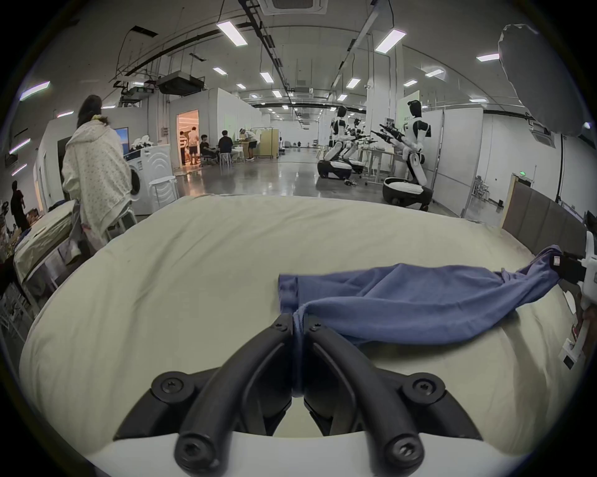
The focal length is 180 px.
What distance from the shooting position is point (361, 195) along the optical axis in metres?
2.656

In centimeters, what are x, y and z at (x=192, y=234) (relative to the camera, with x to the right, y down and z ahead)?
(-28.8, -1.3, 42.5)

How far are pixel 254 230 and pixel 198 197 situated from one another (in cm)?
46.8

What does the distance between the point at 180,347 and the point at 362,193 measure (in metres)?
2.960

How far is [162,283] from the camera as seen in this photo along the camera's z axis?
0.260 m

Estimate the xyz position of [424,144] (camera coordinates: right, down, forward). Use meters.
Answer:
(2.578, -1.954, 2.675)

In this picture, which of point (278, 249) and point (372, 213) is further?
point (372, 213)

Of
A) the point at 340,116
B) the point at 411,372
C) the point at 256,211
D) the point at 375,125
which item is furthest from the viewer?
the point at 375,125

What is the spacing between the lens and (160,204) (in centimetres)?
166.7

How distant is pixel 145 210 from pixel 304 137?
21.594ft

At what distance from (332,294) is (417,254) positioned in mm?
287

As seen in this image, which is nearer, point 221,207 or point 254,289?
point 254,289

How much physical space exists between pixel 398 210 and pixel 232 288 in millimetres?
696

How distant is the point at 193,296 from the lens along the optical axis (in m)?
0.247

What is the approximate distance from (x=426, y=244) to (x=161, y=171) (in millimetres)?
2652

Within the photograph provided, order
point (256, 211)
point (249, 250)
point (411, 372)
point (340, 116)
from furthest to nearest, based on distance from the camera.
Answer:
point (340, 116), point (256, 211), point (249, 250), point (411, 372)

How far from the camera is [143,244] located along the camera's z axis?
1.205 ft

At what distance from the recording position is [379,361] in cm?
16.8

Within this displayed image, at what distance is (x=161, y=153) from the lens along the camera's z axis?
165.2 centimetres

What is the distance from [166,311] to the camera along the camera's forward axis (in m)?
0.211

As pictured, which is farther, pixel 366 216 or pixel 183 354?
pixel 366 216

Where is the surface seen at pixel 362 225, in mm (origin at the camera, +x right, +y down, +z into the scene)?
(190, -40, 509)

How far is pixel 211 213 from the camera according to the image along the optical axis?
55.4 centimetres
